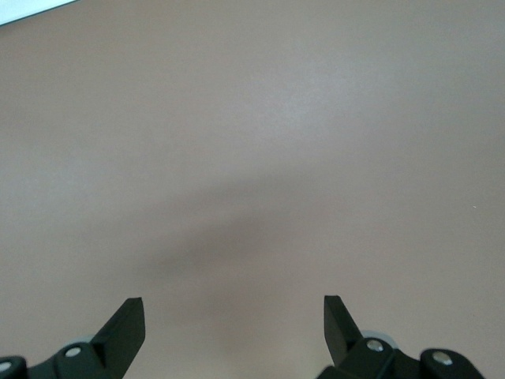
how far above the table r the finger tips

To bring its tips level with the table, the hand must descend 449 millimeters.

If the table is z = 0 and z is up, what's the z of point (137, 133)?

Relative to the table, the height of point (137, 133) is 0 millimeters.

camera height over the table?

The lens's height over the table is 600 millimeters.

